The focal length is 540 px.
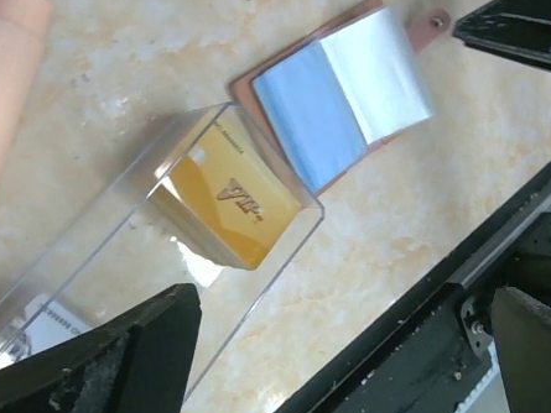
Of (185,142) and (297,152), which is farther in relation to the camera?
(297,152)

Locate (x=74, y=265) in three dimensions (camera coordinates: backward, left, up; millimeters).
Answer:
(-319, 113, -34)

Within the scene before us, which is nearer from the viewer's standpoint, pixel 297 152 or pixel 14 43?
pixel 14 43

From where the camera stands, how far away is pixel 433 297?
1.649 ft

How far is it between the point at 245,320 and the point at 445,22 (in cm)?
32.6

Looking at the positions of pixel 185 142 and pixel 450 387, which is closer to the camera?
pixel 185 142

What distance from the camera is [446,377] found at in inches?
20.08

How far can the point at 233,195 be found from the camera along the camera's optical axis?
0.324 metres

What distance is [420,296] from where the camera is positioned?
492 millimetres

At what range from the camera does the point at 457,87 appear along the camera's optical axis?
504 millimetres

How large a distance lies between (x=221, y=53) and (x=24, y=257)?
6.82 inches

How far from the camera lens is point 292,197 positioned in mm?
348

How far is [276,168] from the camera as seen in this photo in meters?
0.351

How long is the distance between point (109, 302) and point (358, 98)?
234mm

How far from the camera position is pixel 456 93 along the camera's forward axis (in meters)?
0.503

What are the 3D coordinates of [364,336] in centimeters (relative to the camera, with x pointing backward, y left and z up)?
(-45.5, -7.8, -11.4)

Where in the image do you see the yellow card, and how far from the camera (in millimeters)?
(229,202), 323 millimeters

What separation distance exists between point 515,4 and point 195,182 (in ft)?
0.875
